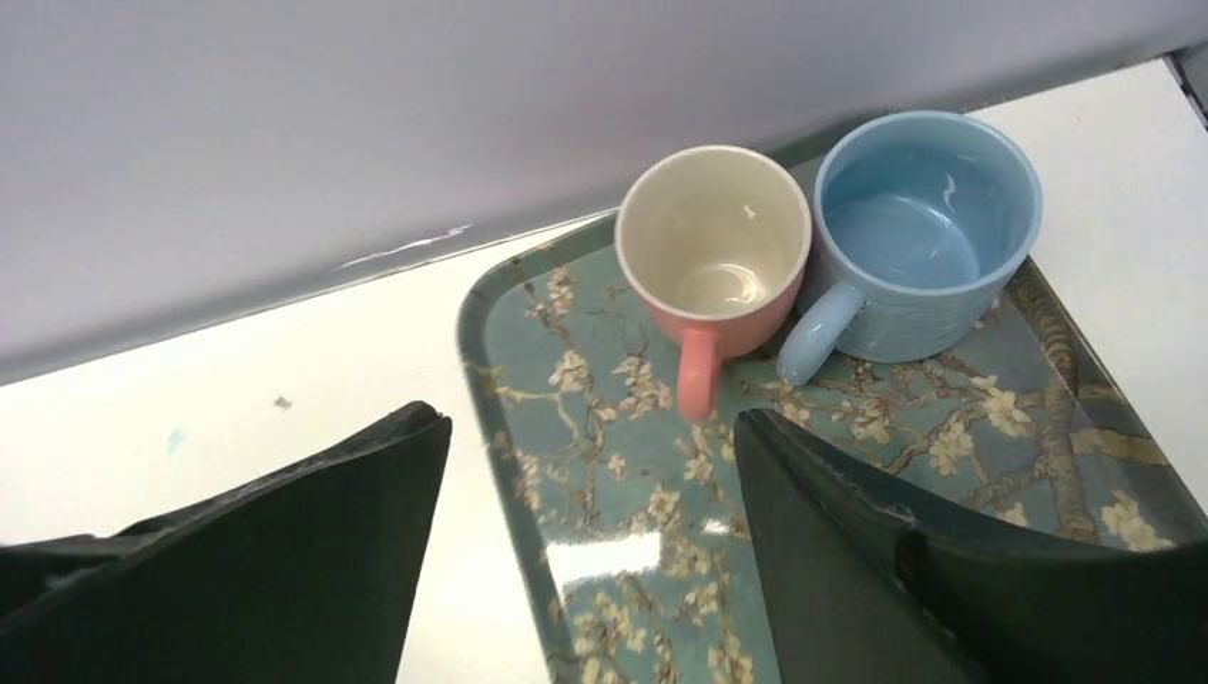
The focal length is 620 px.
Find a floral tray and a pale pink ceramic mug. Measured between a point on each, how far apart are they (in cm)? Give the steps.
Floral tray: pixel (1000, 421), depth ~ 30.7 cm
Pale pink ceramic mug: pixel (715, 224), depth ~ 31.1 cm
Gap in the image plane ~ 17.5 cm
Depth gap = 31.1 - 30.7 = 0.4 cm
Straight-line distance = sqrt(gap in the image plane**2 + depth gap**2) = sqrt(17.5**2 + 0.4**2) = 17.5 cm
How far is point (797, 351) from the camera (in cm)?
27.1
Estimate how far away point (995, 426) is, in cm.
30.7
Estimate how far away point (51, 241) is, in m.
0.342
